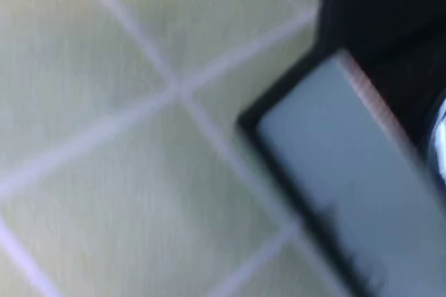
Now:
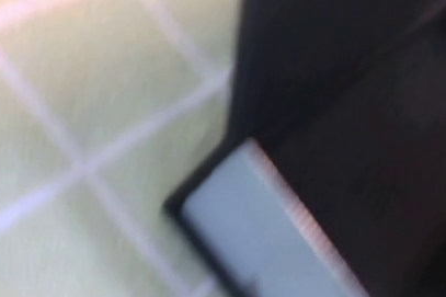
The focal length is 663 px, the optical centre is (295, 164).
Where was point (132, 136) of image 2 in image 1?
[224, 60]
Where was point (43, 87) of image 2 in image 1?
[134, 5]
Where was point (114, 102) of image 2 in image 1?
[205, 25]
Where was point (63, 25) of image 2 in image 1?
out of view
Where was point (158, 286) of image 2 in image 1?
[255, 214]
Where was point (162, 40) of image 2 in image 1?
out of view
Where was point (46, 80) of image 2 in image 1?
out of view
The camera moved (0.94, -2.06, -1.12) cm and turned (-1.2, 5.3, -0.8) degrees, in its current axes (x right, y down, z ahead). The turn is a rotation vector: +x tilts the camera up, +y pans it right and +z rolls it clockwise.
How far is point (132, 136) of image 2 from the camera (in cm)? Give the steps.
In image 1: (224, 60)
Lens distortion: small
With the camera's turn undone = (224, 60) rotated by (1.2, -5.3, 0.8) degrees = (162, 43)
Shift in y = 43 - 136 = -93 px
Pixels from centre = 43 - 164 = -121 px
Depth = (focal length · move down - pixels from centre · move ahead) / shift = (663 · (-2.06) - (-121) · (-1.12)) / (-93) = (-1365.78 - 135.52) / (-93) = -1501.3 / (-93) = 16.1 cm
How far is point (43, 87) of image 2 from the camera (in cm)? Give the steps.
In image 1: (134, 5)
Lens distortion: small
With the camera's turn undone = (134, 5) rotated by (1.2, -5.3, 0.8) degrees = (69, -17)
Shift in y = -17 - 87 = -104 px
Pixels from centre = -17 - 164 = -181 px
Depth = (focal length · move down - pixels from centre · move ahead) / shift = (663 · (-2.06) - (-181) · (-1.12)) / (-104) = (-1365.78 - 202.72) / (-104) = -1568.5 / (-104) = 15.1 cm
